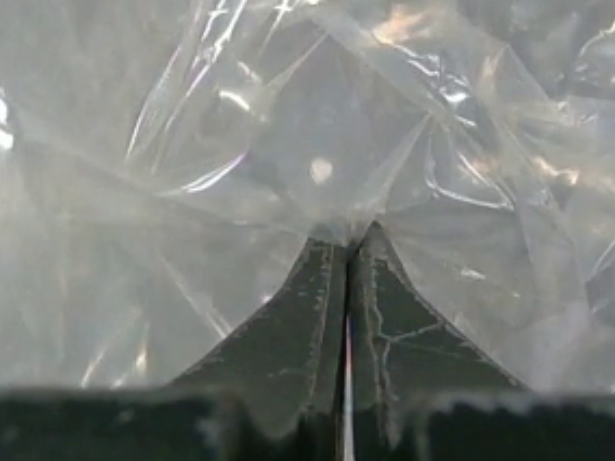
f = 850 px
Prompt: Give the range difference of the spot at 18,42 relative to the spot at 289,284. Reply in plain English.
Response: With the spot at 289,284 set to zero depth, the spot at 18,42 sits at 12.7 cm.

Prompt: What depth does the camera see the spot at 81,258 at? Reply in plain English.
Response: The distance from the camera to the spot at 81,258 is 25.5 cm.

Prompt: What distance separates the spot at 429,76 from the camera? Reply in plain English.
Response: The distance from the camera to the spot at 429,76 is 24.4 cm.

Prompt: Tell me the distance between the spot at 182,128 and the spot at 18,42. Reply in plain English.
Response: The distance of the spot at 182,128 from the spot at 18,42 is about 5.2 cm.

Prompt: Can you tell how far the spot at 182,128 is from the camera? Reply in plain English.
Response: The camera sees the spot at 182,128 at a depth of 24.6 cm.

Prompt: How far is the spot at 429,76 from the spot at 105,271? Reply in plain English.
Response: The 3D distance between the spot at 429,76 and the spot at 105,271 comes to 11.2 cm.

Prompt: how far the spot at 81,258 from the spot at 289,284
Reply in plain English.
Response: The distance from the spot at 81,258 to the spot at 289,284 is 15.6 cm.

